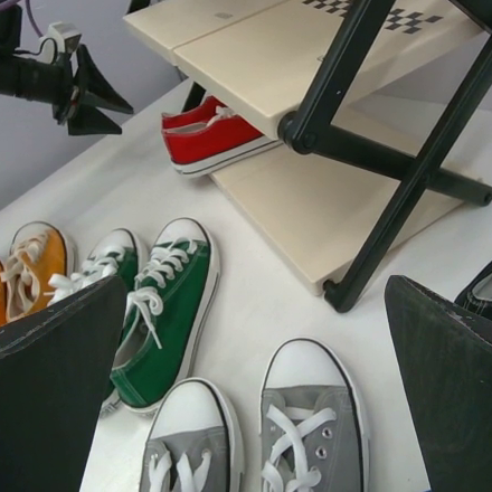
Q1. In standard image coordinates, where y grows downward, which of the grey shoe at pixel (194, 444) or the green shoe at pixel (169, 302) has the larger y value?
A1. the grey shoe

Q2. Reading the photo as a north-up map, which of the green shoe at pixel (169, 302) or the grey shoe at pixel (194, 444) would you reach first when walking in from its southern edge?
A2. the grey shoe

